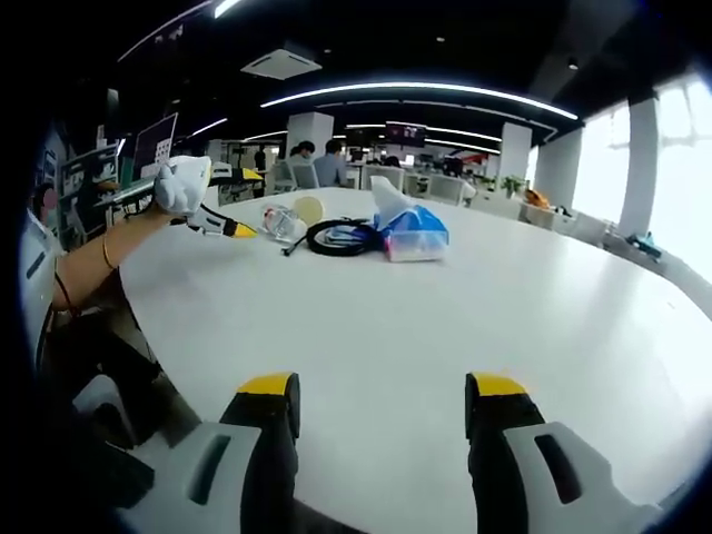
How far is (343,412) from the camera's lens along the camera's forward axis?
137mm

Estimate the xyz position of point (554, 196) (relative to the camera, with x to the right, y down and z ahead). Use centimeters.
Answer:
(382.2, -162.2, 373.3)

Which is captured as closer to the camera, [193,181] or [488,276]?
[193,181]

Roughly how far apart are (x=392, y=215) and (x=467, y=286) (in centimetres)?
17.9

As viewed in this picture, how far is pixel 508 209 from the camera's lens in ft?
9.893

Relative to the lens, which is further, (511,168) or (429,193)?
(511,168)

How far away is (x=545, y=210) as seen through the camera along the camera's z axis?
2704 mm

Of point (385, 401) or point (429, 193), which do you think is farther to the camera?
point (429, 193)

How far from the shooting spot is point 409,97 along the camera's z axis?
156.14 inches

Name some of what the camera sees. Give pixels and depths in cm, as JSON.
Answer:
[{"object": "table", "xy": [445, 312], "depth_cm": 25.8}]

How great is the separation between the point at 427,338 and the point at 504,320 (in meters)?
0.108

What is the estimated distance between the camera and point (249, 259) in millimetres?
340

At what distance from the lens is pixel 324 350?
0.621ft

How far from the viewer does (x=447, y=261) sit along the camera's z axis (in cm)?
39.5

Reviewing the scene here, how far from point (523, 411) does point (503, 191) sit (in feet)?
13.635

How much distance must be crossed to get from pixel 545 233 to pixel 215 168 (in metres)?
1.189

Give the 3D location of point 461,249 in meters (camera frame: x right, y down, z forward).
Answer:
(0.179, -0.047, 0.465)

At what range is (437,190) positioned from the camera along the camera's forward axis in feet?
9.802
